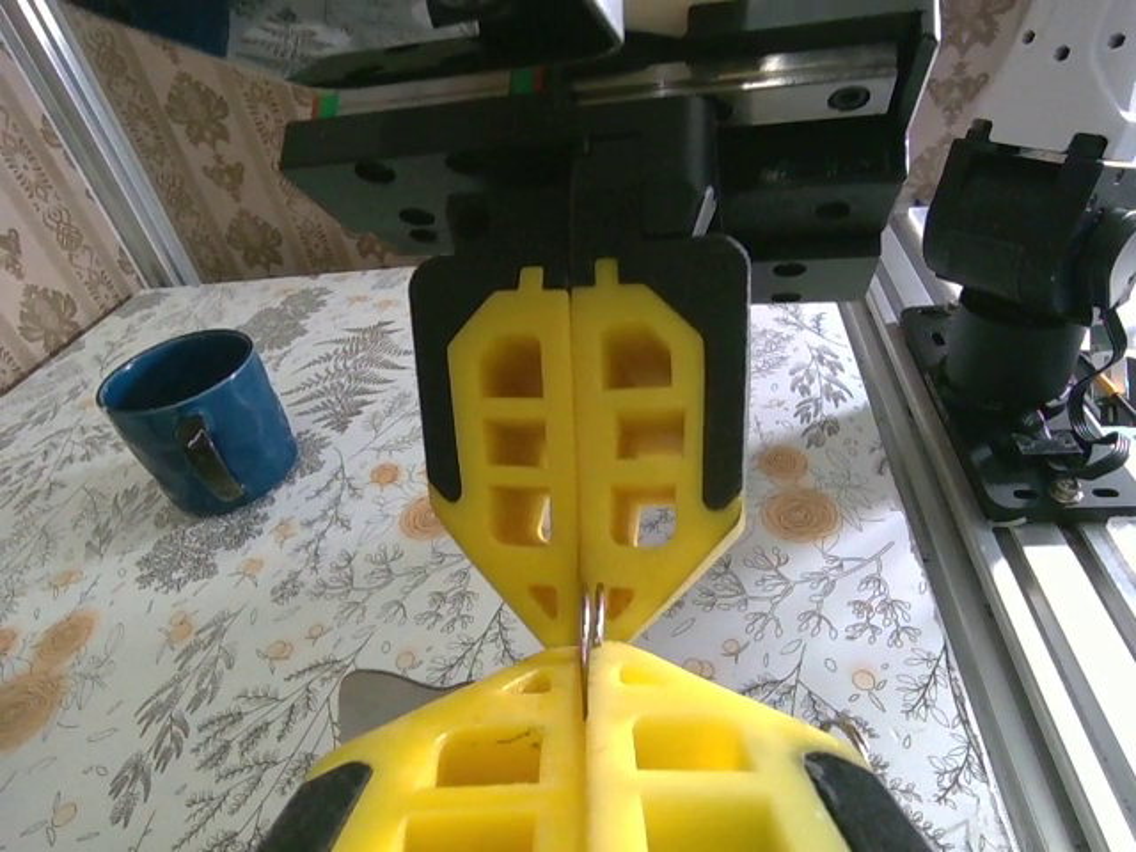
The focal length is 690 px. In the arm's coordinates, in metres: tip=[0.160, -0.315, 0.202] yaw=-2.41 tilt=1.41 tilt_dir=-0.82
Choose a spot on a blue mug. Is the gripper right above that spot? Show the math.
Blue mug: pixel (190, 403)
Going straight down, the gripper lands: below the picture
Gap right in the picture ≈ -0.226 m
Gap up in the picture ≈ 0.254 m
Picture right, in the arm's axes = (cos(yaw), sin(yaw)) = (cos(-2.41), sin(-2.41)) = (-0.744, -0.668)
Picture up, in the arm's axes = (-sin(yaw), cos(yaw)) = (0.668, -0.744)
Move = gap right × picture right + gap up × picture up = -0.226 × (-0.744, -0.668) + 0.254 × (0.668, -0.744) = (0.338, -0.038) m
New position = tip + move = (0.160, -0.315) + (0.338, -0.038) = (0.498, -0.353) m
Distance to move = √(0.338² + (-0.038)²) = 0.340 m
Lined up (within 0.02 m)? 0.340 ≥ 0.02, so no
